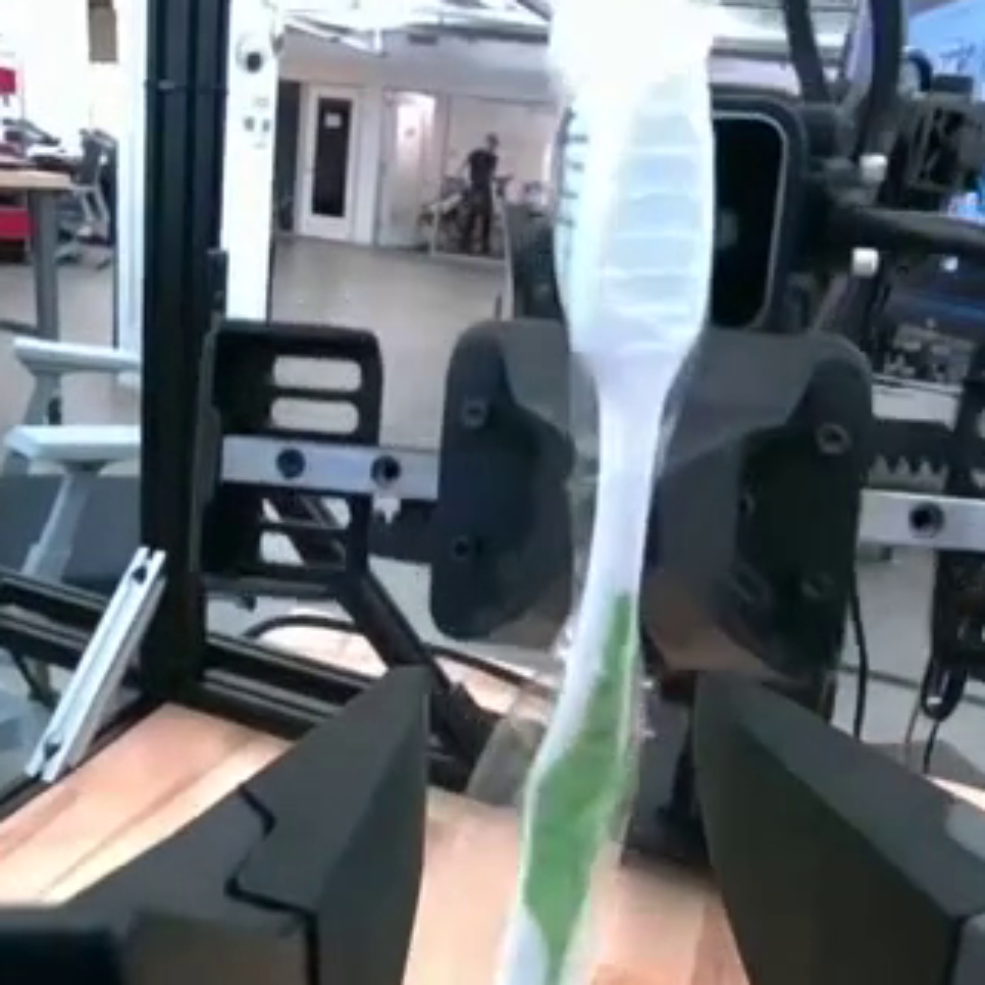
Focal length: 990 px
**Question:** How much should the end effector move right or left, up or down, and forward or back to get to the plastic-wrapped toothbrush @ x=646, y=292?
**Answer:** 0.7 cm to the right, 4.4 cm up, 0.5 cm forward

